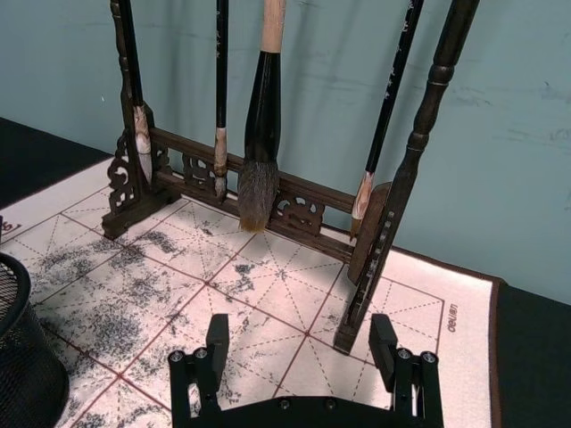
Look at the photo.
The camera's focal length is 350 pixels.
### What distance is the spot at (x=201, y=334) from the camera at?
278 mm

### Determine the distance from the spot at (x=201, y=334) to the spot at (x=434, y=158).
265 mm

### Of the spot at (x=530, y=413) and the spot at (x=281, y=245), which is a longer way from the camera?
the spot at (x=281, y=245)

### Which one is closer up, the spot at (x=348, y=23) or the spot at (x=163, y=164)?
the spot at (x=348, y=23)

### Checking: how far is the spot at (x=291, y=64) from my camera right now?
350 mm

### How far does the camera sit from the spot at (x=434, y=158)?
337 mm

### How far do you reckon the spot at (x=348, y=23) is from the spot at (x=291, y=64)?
66 mm

